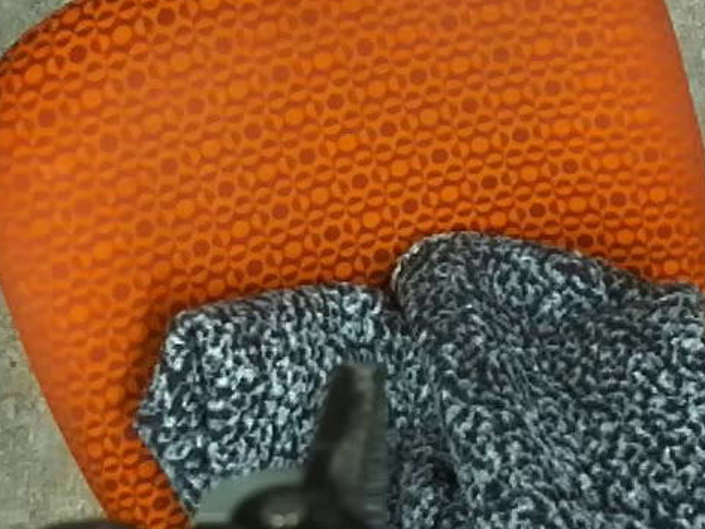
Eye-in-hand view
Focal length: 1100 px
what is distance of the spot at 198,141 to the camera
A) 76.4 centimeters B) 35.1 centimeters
A
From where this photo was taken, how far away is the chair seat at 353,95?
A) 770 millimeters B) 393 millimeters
A
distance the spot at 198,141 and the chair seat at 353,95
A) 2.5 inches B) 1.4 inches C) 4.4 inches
C
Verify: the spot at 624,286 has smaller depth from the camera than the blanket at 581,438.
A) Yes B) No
B
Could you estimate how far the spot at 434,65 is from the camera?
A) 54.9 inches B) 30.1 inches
B
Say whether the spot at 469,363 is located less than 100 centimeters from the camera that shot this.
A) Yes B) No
A
